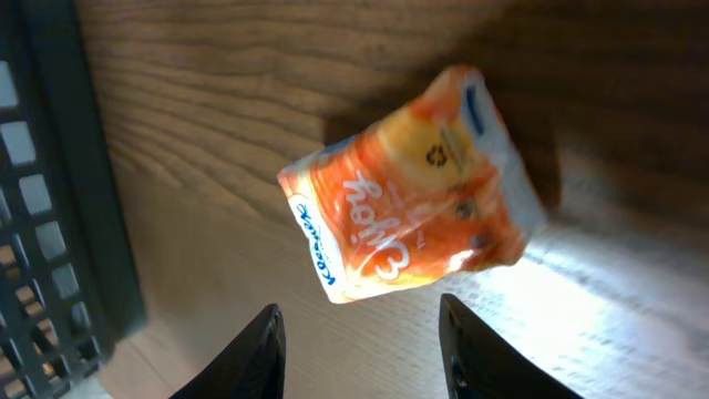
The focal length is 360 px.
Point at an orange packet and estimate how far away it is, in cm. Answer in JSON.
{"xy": [410, 216], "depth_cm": 8.9}
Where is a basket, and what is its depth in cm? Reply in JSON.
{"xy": [44, 166], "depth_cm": 24.3}
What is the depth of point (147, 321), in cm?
35.1
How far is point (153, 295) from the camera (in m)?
0.319
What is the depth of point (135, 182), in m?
0.270
